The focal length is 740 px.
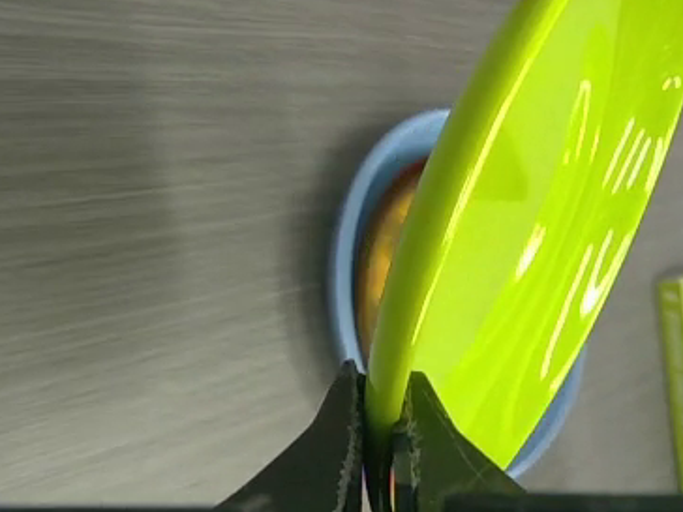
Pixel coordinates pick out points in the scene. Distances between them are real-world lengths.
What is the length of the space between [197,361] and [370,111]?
158 mm

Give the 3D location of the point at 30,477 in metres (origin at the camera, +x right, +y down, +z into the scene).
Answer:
(-0.108, 0.077, 0.262)

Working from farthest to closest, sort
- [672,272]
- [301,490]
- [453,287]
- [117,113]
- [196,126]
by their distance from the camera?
1. [672,272]
2. [196,126]
3. [117,113]
4. [453,287]
5. [301,490]

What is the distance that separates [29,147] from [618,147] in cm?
20.1

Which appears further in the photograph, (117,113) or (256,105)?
(256,105)

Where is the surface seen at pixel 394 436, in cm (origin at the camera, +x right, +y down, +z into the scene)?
(0.7, 2.5, 9.9)

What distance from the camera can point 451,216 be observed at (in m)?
0.11

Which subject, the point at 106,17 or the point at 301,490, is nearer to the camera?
the point at 301,490

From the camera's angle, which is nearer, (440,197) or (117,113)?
(440,197)

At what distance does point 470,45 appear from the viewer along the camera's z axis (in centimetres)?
44.0

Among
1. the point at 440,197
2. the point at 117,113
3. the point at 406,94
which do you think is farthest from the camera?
the point at 406,94

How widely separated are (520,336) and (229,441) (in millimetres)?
152

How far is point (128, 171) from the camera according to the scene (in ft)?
0.97

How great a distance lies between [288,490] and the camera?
0.08 meters

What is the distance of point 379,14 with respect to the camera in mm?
394

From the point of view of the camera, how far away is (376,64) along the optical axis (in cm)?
38.8

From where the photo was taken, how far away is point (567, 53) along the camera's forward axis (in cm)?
17.4

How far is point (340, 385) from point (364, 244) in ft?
0.72

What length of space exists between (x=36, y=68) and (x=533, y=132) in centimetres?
18.8

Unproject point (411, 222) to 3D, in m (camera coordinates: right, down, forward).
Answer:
(0.010, -0.005, 0.108)

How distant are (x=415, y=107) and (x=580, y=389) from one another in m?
0.23

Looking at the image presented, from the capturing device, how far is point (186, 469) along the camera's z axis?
0.981 ft

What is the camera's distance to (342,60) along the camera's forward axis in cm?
37.3
